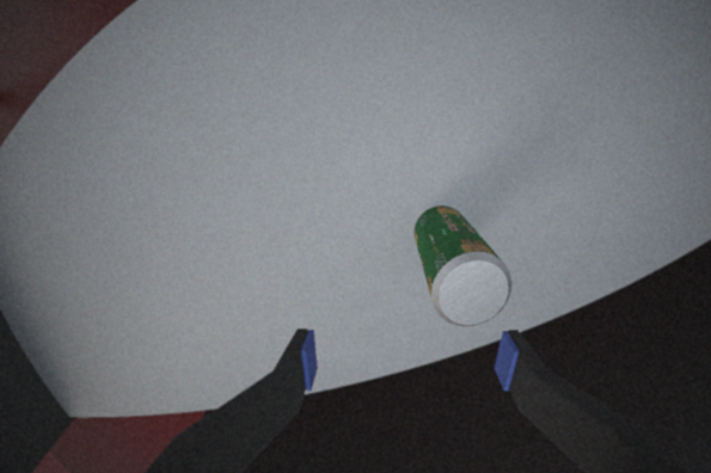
| gripper advance to level with the can | 3.2 in |
| pixel x=264, y=147 or pixel x=613, y=32 nearest fingertips | pixel x=264, y=147 |
| pixel x=103, y=209 forward distance from tips along the gripper's axis | 8.3 in |
| left-right and up-down from the tool axis to the can | 1.4 in right and 0.1 in up |
| pixel x=103, y=209 up/down from approach axis (gripper frame) | 0.7 in up |
